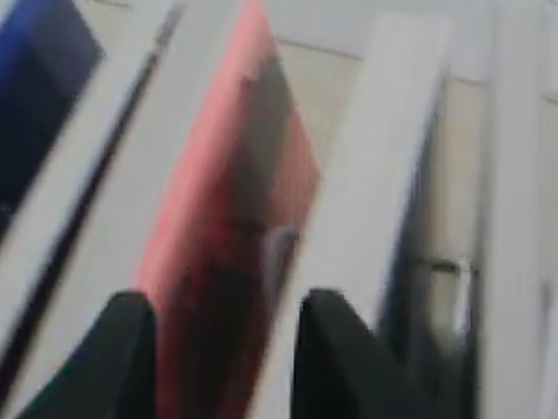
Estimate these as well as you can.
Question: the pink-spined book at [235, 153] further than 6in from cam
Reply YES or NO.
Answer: YES.

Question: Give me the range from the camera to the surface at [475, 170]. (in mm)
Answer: 447

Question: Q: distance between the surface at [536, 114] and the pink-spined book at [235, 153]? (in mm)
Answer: 80

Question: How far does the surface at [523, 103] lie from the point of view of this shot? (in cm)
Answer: 20.8

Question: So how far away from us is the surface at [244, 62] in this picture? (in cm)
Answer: 24.4

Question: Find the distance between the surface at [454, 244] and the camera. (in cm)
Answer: 43.1

